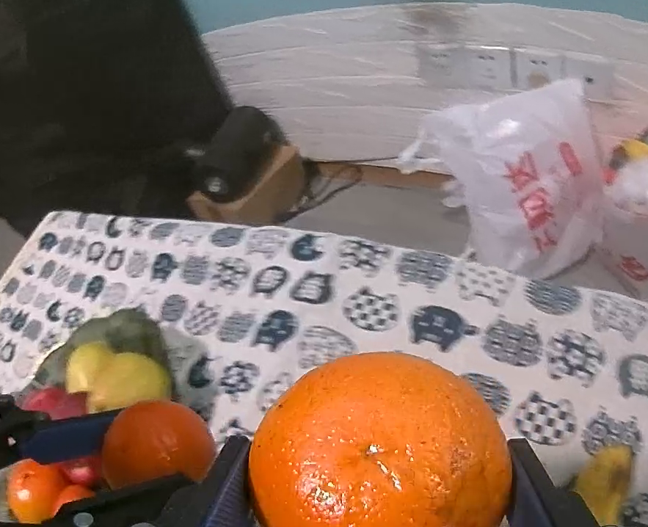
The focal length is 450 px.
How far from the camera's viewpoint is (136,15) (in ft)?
2.566

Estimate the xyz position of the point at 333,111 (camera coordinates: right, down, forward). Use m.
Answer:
(0.015, -0.333, 0.950)

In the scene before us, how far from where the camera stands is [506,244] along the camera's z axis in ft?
2.206

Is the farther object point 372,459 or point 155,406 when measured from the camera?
point 155,406

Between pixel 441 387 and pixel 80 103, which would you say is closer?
pixel 441 387

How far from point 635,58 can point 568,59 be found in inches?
4.43

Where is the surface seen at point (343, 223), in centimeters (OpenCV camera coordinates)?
(4.0, -8.8, 98.8)

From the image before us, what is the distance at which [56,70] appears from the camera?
2.244ft

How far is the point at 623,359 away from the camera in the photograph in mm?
249

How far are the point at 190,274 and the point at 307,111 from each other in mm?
652

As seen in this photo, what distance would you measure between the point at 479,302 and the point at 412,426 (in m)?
0.246

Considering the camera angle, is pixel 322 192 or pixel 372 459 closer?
pixel 372 459

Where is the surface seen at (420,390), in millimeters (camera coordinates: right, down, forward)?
(21, 27, 93)

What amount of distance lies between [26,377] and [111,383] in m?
0.307

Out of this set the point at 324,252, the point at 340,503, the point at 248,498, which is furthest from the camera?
the point at 324,252

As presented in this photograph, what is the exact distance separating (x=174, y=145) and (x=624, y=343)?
94.9 cm

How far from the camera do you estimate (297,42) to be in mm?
850

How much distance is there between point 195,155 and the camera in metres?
0.965

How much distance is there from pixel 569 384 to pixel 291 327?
20.4cm

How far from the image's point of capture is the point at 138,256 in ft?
1.652

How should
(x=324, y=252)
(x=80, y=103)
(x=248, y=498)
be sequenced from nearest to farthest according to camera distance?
(x=248, y=498)
(x=324, y=252)
(x=80, y=103)

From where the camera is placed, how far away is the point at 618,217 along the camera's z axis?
515 millimetres

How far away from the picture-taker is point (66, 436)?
0.521 feet
